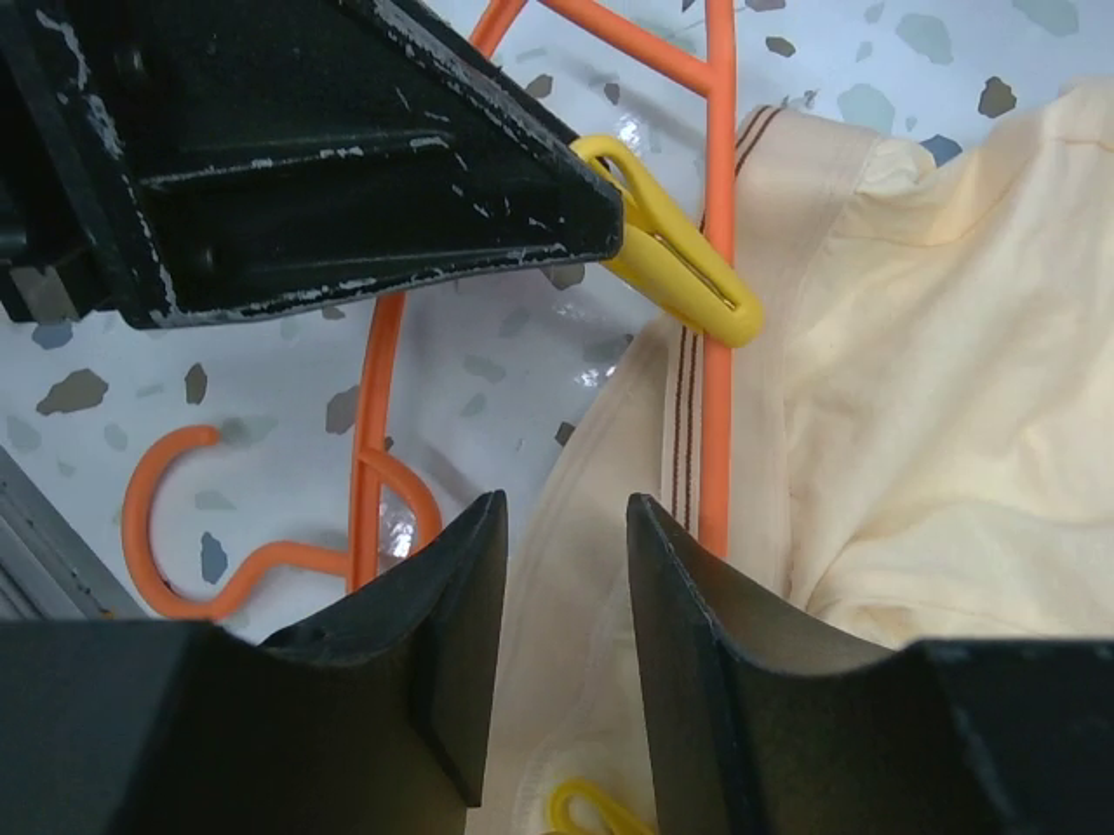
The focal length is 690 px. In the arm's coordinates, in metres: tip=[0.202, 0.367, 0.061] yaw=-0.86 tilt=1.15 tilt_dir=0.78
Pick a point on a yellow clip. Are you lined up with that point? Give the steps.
Yellow clip: pixel (667, 260)
Spot straight below the gripper: (591, 534)
Offset right in the image ≈ 0.025 m
Offset up in the image ≈ 0.047 m
Image right, in the arm's axes = (cos(yaw), sin(yaw)) = (cos(-0.86), sin(-0.86)) = (0.652, -0.758)
Image up, in the arm's axes = (-sin(yaw), cos(yaw)) = (0.758, 0.652)
Move = offset right × image right + offset up × image up = 0.025 × (0.652, -0.758) + 0.047 × (0.758, 0.652) = (0.052, 0.012) m
Target = tip + move = (0.202, 0.367) + (0.052, 0.012) = (0.254, 0.379) m
Length of the move = √(0.052² + 0.012²) = 0.053 m
Lined up (within 0.02 m)? 0.053 ≥ 0.02, so no
